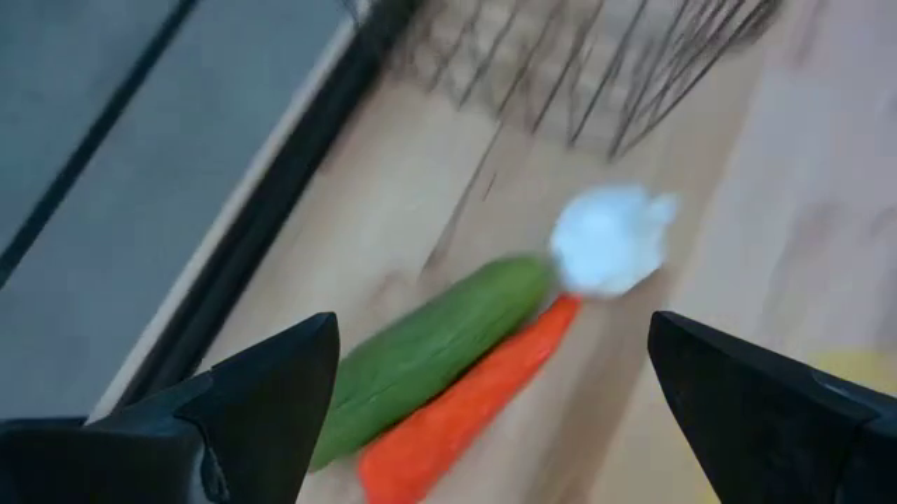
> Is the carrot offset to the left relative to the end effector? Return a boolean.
True
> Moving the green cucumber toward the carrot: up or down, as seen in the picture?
down
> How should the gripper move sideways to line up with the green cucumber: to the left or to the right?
left
